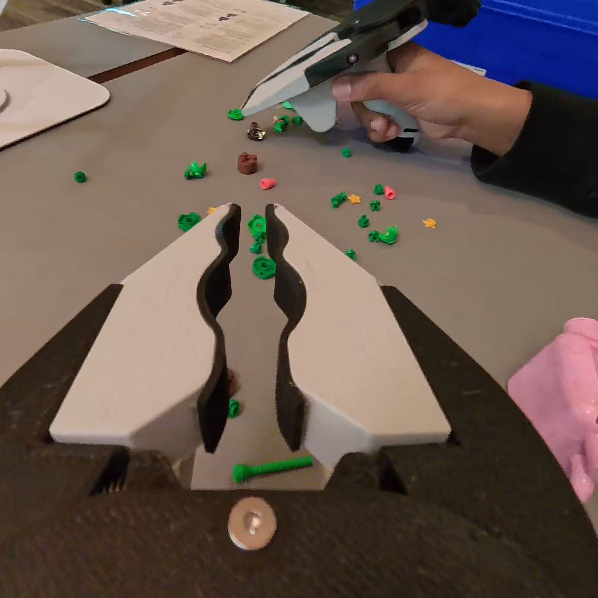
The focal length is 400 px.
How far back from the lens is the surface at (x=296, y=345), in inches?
3.2 inches.
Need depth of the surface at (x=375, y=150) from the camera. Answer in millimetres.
373 millimetres.
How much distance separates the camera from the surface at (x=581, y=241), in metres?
0.337 metres.
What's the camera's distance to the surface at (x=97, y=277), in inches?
8.9 inches.
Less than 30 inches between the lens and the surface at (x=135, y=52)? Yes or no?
Yes.
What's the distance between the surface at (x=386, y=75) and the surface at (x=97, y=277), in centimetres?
26.0 centimetres.
